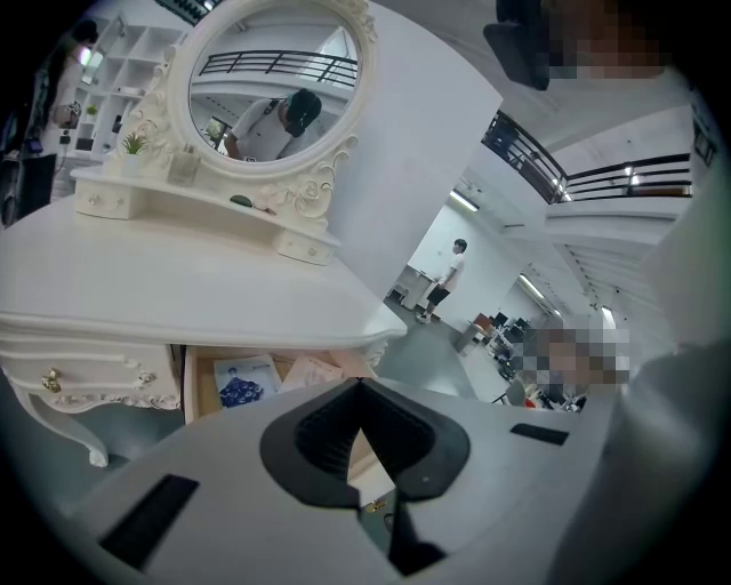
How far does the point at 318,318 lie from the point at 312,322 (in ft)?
0.071

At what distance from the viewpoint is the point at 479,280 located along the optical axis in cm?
342.9

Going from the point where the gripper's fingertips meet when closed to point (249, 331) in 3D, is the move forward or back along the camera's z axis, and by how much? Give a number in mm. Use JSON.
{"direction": "forward", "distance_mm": 89}

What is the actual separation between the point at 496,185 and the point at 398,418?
3247mm

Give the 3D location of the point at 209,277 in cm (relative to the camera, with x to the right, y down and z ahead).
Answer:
(-25.4, -2.3, 23.4)

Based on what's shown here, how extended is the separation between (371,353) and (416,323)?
286.3 centimetres

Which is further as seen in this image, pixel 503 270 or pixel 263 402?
pixel 503 270

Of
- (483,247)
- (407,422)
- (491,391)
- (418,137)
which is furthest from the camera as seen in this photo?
(483,247)

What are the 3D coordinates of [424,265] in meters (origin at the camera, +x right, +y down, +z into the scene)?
(1.305, -0.523, 3.465)

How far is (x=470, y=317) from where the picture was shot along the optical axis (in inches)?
143.52

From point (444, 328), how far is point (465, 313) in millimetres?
600

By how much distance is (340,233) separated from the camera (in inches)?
31.41

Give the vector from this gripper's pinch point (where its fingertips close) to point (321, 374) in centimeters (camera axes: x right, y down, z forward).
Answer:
(-9.5, 12.8, 23.9)

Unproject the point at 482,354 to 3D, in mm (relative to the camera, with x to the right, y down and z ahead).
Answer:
(2965, 1576, 3597)

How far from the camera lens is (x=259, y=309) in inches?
9.61

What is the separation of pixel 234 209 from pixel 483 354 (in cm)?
497.8

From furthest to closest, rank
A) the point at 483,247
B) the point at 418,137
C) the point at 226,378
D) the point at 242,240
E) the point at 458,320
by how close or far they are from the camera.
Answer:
the point at 458,320
the point at 483,247
the point at 418,137
the point at 242,240
the point at 226,378

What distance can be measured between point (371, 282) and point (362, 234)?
0.247 m

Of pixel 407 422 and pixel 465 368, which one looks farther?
pixel 465 368

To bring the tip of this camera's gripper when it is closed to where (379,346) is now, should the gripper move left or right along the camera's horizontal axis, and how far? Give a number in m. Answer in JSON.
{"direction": "right", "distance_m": 0.042}

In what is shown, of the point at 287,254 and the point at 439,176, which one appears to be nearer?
the point at 287,254

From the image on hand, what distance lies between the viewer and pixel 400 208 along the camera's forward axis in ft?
2.519

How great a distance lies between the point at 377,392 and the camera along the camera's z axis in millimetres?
85

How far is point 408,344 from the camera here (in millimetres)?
2368

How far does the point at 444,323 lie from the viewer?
12.237ft

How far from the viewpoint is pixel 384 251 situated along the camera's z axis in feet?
2.751

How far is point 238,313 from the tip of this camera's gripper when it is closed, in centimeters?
20.9
